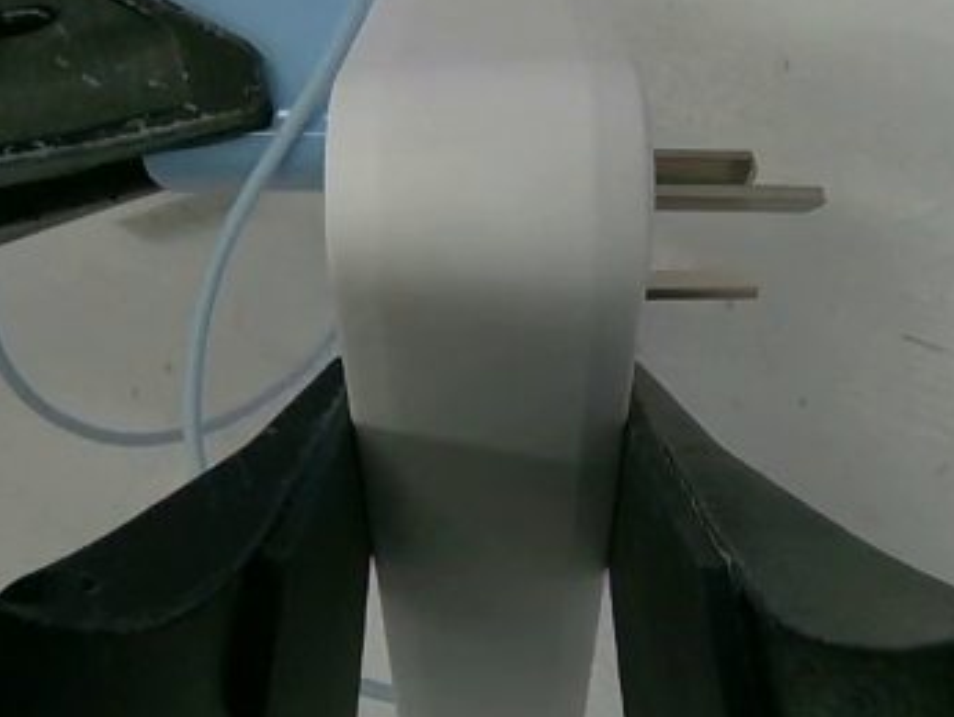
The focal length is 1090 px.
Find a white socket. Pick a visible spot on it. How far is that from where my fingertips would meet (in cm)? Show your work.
Where the fingertips would meet: pixel (491, 385), depth: about 14.9 cm
White socket: pixel (486, 210), depth: about 9.7 cm
Ahead = object depth - fingertip depth = 9.7 - 14.9 = -5.2 cm
Right of the fingertips: about 0.0 cm
Down from the fingertips: about -2.2 cm
Distance = sqrt(ahead^2 + right^2 + down^2) = sqrt((-5.2)^2 + 0.0^2 + (-2.2)^2) = 5.6 cm
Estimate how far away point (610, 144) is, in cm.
9.8
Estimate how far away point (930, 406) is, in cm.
25.2
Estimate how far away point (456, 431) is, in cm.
11.2
